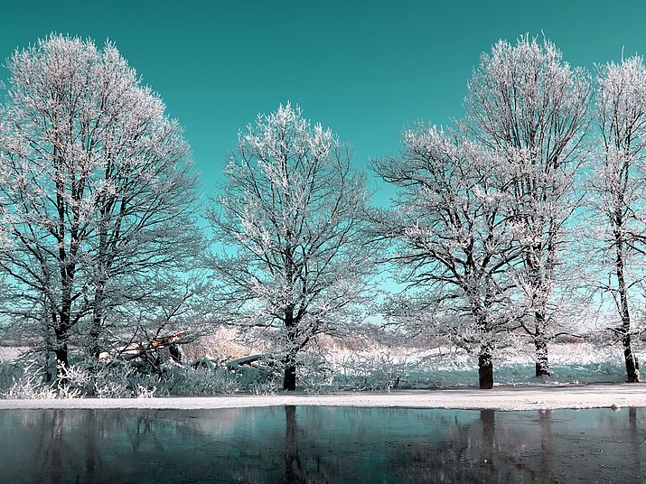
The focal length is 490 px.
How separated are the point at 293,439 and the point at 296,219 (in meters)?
11.0

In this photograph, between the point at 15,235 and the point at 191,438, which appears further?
the point at 15,235

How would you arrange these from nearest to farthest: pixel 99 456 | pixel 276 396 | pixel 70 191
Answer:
pixel 99 456
pixel 276 396
pixel 70 191

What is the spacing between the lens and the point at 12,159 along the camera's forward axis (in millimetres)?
15979

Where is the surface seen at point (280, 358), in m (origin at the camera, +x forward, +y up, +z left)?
(16.41, -3.91, 1.41)

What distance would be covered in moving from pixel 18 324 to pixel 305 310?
9304 mm

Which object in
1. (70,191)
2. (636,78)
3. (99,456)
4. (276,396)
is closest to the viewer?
(99,456)

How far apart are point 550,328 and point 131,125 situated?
52.5ft

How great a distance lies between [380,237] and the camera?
1852cm

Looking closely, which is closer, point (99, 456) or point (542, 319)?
point (99, 456)

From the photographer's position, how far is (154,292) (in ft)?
55.9

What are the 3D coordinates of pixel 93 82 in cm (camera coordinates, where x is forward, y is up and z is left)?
(1726, 540, 778)

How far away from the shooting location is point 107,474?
5.24 metres

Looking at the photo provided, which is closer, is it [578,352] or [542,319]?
[542,319]

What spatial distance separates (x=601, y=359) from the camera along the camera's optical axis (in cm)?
1983

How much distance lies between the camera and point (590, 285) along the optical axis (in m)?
17.8

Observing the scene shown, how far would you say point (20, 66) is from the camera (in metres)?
16.8

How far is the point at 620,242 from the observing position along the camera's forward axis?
61.0ft

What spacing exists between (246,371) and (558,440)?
13822 mm

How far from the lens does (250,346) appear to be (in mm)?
16912

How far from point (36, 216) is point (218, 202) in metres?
5.61

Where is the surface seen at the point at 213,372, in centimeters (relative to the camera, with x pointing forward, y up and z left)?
(1710, -454, 378)

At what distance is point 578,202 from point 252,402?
45.6 ft
